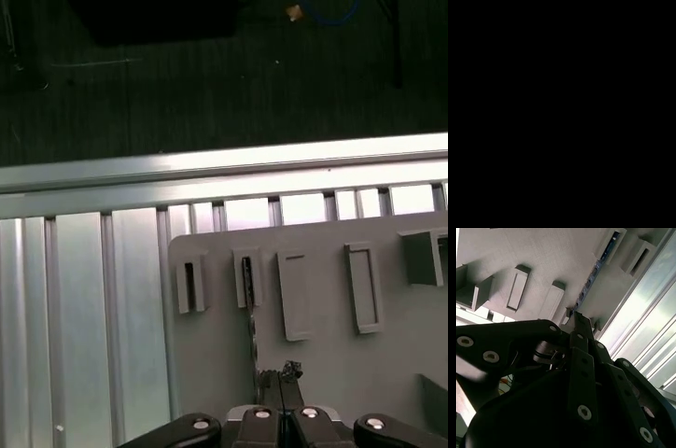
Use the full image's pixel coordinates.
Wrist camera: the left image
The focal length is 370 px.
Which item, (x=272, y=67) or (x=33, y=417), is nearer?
(x=33, y=417)

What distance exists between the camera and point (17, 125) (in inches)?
44.56

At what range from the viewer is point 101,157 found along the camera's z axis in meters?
1.104

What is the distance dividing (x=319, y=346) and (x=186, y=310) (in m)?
0.093

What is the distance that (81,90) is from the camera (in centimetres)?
112.6

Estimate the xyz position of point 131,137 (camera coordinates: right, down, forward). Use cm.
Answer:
(-26.6, -25.1, 110.2)

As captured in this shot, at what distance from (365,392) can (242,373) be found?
0.274 feet

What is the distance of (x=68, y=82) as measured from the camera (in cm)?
113.1

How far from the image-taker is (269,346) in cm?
24.5

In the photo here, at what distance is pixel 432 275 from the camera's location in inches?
8.35

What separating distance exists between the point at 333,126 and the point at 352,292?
928 mm

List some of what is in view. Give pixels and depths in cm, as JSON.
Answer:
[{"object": "grey tray", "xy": [328, 369], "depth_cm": 24.1}, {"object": "slotted post", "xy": [245, 281], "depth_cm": 22.8}]

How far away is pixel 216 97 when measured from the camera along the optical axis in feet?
3.605

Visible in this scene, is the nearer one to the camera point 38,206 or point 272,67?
point 38,206

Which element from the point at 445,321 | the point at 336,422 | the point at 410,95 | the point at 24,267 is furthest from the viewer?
the point at 410,95

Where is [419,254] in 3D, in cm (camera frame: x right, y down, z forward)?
(12.4, 1.9, 22.5)

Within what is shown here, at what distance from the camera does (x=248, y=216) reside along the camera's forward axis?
261 mm

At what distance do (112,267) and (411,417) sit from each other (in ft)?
0.746
